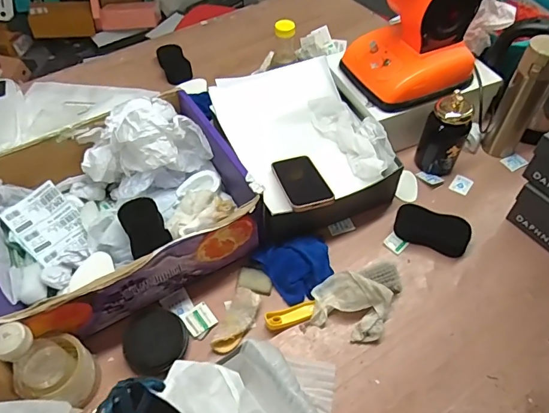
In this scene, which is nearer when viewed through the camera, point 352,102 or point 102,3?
point 352,102

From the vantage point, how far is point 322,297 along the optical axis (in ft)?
2.316

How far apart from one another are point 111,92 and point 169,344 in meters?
0.634

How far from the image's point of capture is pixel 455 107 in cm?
77.4

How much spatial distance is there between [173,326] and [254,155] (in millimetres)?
333

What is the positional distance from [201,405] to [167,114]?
1.713ft

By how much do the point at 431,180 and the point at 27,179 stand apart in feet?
2.457

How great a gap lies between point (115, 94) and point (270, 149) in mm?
435

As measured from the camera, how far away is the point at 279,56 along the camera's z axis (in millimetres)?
922

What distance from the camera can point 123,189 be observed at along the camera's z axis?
0.744m

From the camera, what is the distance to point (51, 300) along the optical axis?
1.872 ft

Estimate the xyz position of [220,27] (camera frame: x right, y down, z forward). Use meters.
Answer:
(-0.151, -0.499, 1.234)

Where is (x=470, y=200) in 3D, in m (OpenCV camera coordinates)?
(0.371, -0.012, 0.840)

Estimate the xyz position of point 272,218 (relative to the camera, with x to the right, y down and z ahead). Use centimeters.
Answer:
(-0.3, 1.9, 72.4)

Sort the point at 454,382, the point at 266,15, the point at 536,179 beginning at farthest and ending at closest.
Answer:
the point at 266,15
the point at 536,179
the point at 454,382

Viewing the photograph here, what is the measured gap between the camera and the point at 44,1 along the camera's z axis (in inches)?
90.13

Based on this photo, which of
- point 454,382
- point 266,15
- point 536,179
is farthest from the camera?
point 266,15

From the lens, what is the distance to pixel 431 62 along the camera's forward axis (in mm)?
793

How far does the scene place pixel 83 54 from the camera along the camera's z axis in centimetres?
227.8

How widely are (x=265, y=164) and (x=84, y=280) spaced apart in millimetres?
359

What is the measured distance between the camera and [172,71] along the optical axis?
1075 mm

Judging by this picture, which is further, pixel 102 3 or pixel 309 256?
pixel 102 3

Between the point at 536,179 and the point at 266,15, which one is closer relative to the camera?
the point at 536,179
